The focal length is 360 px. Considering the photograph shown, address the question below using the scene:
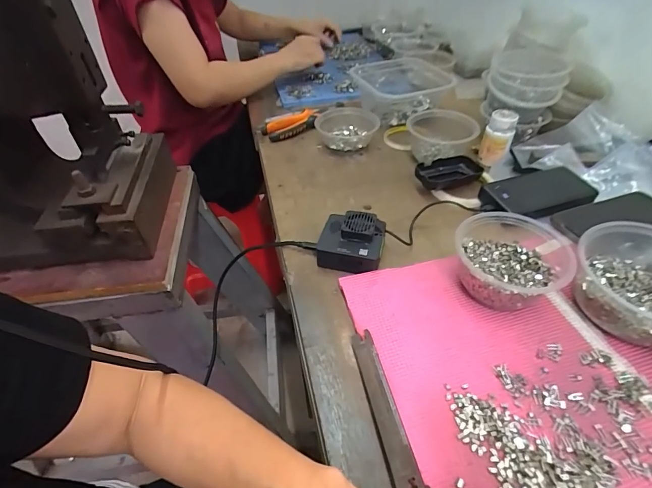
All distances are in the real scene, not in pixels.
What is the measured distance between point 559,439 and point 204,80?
0.80 meters

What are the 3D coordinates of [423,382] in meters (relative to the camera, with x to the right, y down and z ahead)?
(0.091, 0.129, 0.337)

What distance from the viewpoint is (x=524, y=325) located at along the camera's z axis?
381 mm

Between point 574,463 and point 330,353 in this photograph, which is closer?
point 574,463

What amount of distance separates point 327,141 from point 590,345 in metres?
0.48

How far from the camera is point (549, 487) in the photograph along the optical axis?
0.27 metres

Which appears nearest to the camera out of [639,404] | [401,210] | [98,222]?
[639,404]

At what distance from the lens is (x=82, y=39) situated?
0.45 m

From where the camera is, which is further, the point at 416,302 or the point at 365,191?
the point at 365,191

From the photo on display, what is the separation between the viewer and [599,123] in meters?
0.60

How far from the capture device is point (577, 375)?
340 millimetres

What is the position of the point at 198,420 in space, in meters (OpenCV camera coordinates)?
(-0.102, 0.141, 0.289)

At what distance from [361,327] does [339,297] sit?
53mm

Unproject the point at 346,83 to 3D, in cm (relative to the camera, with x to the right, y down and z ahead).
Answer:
(4.6, -35.3, 79.5)

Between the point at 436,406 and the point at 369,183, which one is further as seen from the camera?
the point at 369,183

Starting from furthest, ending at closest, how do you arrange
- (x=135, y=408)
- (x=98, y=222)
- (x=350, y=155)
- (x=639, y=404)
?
(x=350, y=155) > (x=98, y=222) > (x=639, y=404) > (x=135, y=408)

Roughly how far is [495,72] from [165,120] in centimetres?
69.1

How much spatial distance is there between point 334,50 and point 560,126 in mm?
586

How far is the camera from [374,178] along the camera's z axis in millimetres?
602

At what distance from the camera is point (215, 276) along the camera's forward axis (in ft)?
2.89

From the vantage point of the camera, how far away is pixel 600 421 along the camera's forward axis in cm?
31.0

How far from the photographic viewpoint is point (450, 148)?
2.047 feet

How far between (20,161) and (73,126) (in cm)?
11.2
